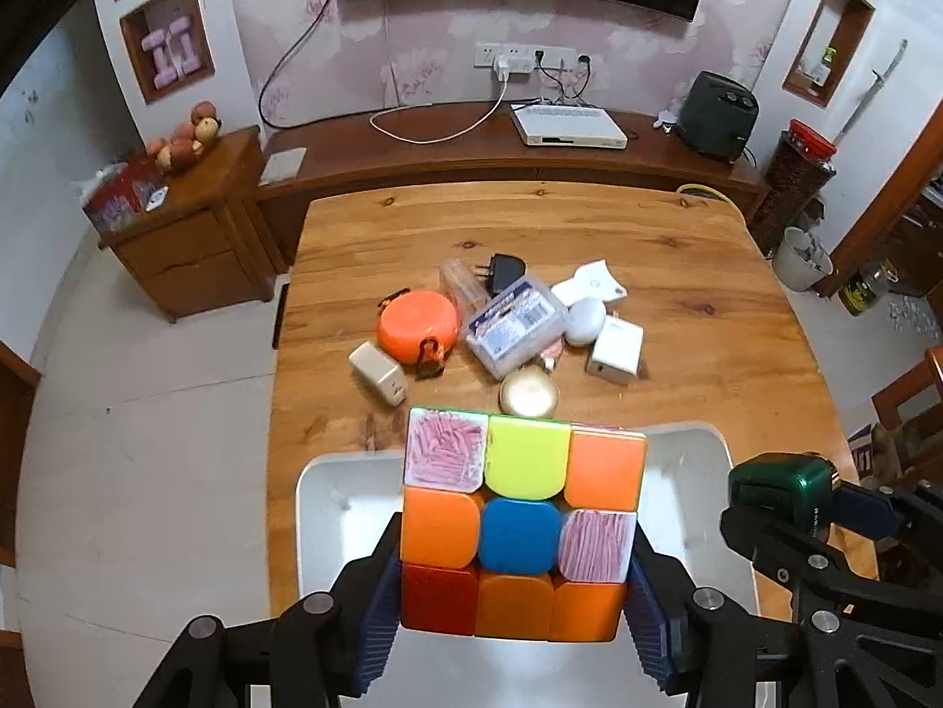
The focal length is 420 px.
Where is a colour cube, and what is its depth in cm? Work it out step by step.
Location: (516, 512)
Endpoints: (402, 516), (632, 542)
Size in pixels = √((632 - 402)² + (542 - 516)²) = 231 px
Physical size ≈ 5.1 cm
Distance from the camera = focal length × physical size / size in pixels = 420 × 5.1 / 231 = 9.3 cm
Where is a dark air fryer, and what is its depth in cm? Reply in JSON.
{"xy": [719, 112], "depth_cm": 96.0}
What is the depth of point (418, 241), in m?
0.451
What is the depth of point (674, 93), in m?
1.122
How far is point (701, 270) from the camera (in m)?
0.481
